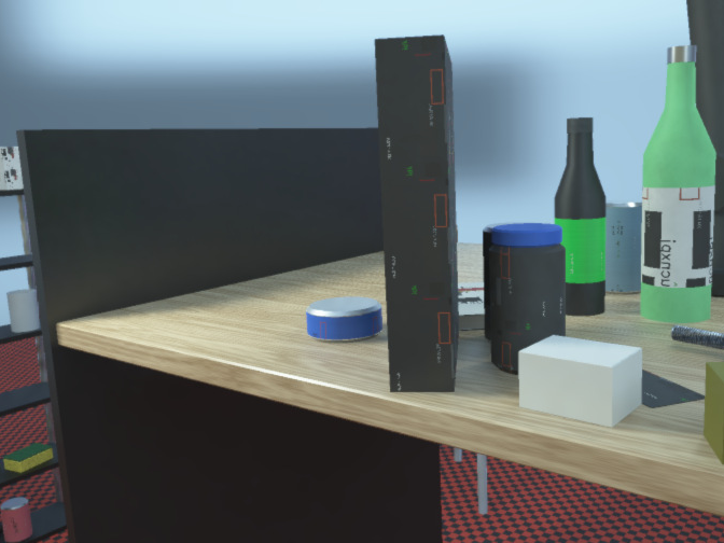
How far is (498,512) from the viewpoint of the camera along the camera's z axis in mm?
2184

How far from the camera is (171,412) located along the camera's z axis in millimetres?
1096

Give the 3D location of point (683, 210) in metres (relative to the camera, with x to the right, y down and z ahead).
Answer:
(0.349, -0.066, 0.764)

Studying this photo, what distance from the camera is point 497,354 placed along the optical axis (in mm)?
646

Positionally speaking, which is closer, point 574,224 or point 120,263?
point 574,224

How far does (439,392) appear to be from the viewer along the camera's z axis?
60.5 centimetres

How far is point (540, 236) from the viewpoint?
2.003 ft

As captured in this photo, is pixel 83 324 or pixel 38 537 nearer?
pixel 83 324

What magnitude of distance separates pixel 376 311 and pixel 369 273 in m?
0.424

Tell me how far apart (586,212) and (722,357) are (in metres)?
0.232

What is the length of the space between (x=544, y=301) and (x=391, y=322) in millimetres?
136

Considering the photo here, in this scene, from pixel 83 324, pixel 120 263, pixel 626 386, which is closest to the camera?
pixel 626 386

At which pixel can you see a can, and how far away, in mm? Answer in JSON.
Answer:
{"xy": [344, 319], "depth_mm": 769}

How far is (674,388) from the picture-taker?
580 mm

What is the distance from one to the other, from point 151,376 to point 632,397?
29.11 inches

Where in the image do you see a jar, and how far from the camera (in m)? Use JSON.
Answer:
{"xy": [525, 289], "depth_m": 0.616}

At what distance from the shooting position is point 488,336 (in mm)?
740

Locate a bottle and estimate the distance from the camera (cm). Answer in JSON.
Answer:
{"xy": [678, 204], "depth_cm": 76.5}

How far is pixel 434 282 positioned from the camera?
1.933 ft

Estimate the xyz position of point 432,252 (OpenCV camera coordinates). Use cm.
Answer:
(5.8, -1.5, 58.5)
